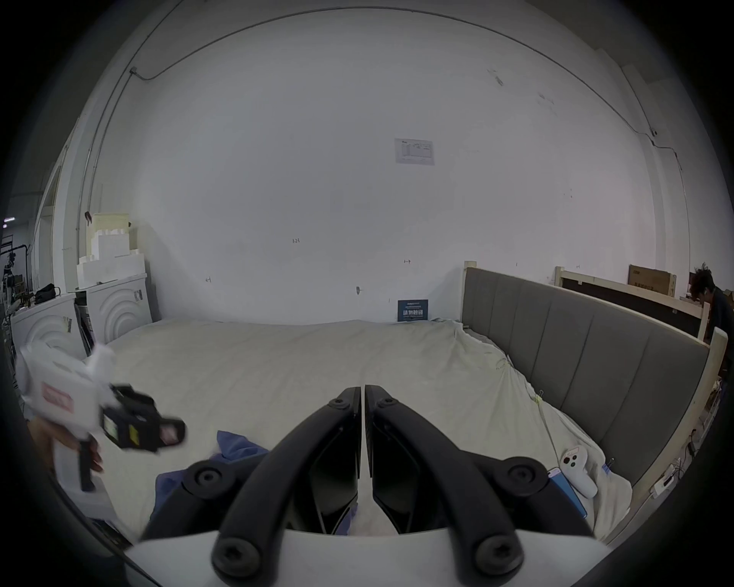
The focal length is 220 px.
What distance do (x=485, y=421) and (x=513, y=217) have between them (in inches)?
49.07

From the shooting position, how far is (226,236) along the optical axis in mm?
1117

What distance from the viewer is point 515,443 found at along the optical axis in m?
0.331

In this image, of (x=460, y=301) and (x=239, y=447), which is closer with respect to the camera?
(x=239, y=447)

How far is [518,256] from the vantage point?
1.178 metres

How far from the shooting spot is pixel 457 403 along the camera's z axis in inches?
19.46

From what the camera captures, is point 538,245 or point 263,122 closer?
point 263,122

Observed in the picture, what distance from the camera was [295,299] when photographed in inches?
47.56

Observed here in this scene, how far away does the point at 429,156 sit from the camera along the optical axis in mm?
1051

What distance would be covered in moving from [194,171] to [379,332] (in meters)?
1.604

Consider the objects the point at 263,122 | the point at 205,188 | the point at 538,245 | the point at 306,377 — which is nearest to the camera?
the point at 306,377

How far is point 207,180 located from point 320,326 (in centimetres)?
120.8

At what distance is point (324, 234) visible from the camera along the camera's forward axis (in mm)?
1138

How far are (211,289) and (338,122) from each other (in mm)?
1299

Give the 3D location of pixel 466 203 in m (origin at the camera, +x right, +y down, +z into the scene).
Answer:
(0.575, -0.531, 1.111)

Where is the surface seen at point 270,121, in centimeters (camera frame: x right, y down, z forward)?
(-59.6, -106.3, 96.7)

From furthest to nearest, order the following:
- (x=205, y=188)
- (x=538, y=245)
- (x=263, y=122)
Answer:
(x=538, y=245) > (x=205, y=188) > (x=263, y=122)

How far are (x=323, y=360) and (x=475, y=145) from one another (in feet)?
4.770

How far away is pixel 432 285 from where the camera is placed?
1.208 metres

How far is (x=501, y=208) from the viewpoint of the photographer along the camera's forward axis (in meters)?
1.116

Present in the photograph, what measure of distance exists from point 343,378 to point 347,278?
2.118 feet

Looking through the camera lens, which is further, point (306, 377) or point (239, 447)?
point (306, 377)

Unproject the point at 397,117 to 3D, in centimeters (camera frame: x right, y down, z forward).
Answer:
(17.8, -104.1, 99.2)
